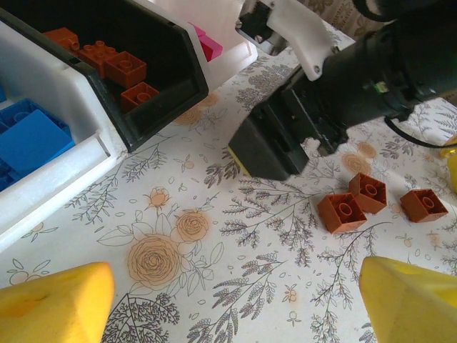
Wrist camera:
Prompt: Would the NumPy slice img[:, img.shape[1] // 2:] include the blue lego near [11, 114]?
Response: no

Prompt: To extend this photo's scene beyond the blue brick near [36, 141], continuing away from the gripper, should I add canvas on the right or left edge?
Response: left

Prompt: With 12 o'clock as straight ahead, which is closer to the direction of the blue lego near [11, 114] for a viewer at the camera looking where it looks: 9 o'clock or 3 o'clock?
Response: 9 o'clock

